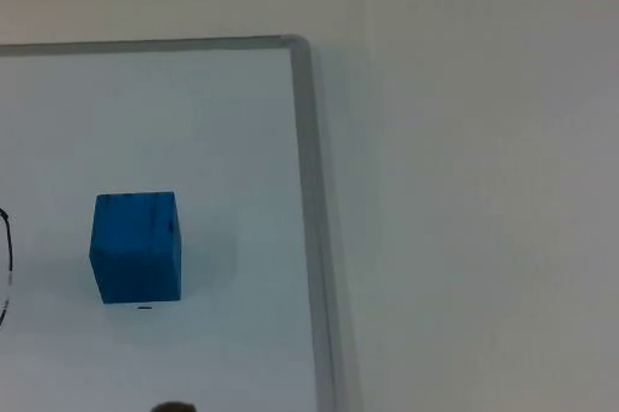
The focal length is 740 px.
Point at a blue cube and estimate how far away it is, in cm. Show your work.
Position in the image: (136, 235)
Edges: (133, 193), (137, 301)
Apparent size = √((137 − 133)² + (301 − 193)²) = 108 px
True size ≈ 6.7 cm
Depth = focal length × true size ÷ apparent size = 740 × 6.7 ÷ 108 = 45.9 cm
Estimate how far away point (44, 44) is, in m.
0.644
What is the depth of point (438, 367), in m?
0.429
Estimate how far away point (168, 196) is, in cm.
45.0
